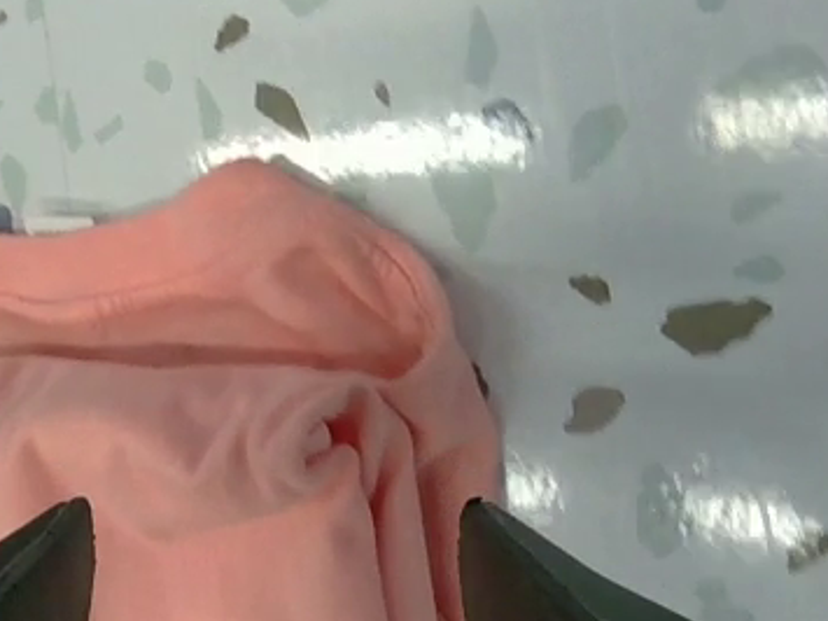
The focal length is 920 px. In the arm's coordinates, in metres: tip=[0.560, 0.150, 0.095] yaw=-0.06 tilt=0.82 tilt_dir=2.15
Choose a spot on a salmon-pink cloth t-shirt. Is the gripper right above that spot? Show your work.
Salmon-pink cloth t-shirt: at (229, 367)
Going straight down, the gripper lands at: (422, 438)
Error right in the picture ≈ -0.042 m
Error up in the picture ≈ 0.013 m
Picture right, in the arm's axes = (cos(yaw), sin(yaw)) = (cos(-0.06), sin(-0.06)) = (0.998, -0.060)
Picture up, in the arm's axes = (-sin(yaw), cos(yaw)) = (0.060, 0.998)
Move = error right · picture right + error up · picture up = -0.042 · (0.998, -0.060) + 0.013 · (0.060, 0.998) = (-0.041, 0.015) m
Goal = tip + move = (0.560, 0.150) + (-0.041, 0.015) = (0.519, 0.165) m
Length of the move = √((-0.041)² + 0.015²) = 0.044 m
Lined up (within 0.02 m)? 0.044 ≥ 0.02, so no
